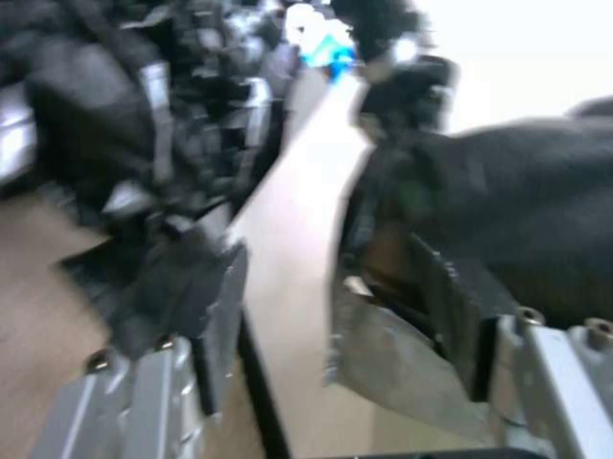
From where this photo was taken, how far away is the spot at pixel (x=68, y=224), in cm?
About 51.7 centimeters from the camera.
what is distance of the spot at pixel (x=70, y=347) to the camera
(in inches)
Roughly 16.3 inches from the viewpoint.
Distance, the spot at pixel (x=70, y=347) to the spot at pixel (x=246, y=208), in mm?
Around 452 millimeters.
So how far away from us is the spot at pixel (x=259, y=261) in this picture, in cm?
That's 72.8 centimeters.
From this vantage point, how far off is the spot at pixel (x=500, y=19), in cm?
Depth: 53.3 centimeters.
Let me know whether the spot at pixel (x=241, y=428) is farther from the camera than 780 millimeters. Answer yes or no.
No
